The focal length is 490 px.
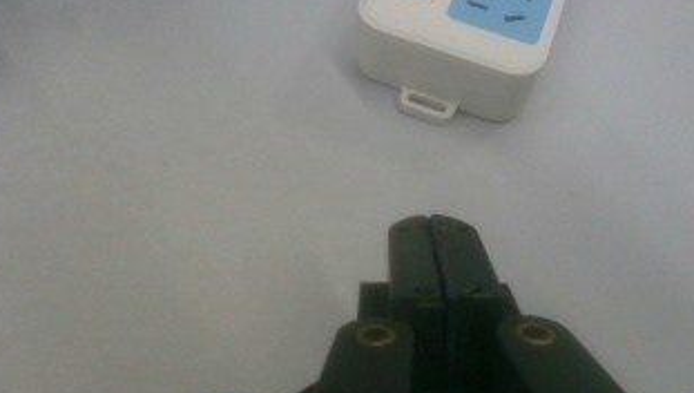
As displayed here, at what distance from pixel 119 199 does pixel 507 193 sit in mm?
139

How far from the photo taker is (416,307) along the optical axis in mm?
79

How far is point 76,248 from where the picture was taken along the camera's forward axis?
0.167 metres

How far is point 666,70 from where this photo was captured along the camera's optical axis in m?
0.205

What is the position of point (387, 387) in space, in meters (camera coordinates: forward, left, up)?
(0.060, -0.005, -0.024)

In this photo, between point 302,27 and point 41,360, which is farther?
point 302,27

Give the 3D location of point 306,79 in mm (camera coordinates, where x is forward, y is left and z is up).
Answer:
(201, 16, 47)

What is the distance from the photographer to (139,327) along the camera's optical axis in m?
0.155

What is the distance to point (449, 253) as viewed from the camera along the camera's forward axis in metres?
0.092

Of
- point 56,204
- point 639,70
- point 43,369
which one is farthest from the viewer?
point 639,70

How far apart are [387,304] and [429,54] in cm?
11.4

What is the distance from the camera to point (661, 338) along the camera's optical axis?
152 mm

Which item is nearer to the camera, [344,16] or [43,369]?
[43,369]

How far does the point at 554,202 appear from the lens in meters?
0.175

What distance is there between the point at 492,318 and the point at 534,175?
11.7 cm

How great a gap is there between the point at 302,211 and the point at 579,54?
140 millimetres

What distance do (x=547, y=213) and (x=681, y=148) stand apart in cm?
6.8

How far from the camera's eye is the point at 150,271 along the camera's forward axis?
0.164 m

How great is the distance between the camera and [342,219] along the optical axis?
0.172 m

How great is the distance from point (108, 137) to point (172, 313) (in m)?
0.074

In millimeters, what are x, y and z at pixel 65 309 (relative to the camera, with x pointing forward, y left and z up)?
(158, 88, -36)

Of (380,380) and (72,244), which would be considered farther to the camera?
(72,244)

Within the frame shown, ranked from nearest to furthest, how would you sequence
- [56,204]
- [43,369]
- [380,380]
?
[380,380]
[43,369]
[56,204]
